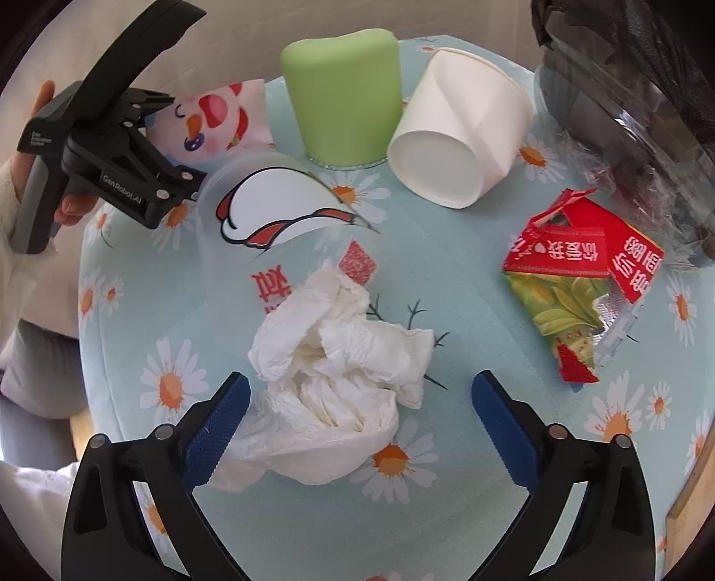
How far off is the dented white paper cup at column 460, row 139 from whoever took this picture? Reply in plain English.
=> In camera coordinates, the dented white paper cup at column 460, row 139 has a depth of 0.098 meters.
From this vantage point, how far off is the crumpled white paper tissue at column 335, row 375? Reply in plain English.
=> The distance from the camera to the crumpled white paper tissue at column 335, row 375 is 0.095 meters.
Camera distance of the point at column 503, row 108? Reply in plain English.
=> The camera depth at the point at column 503, row 108 is 0.113 meters.
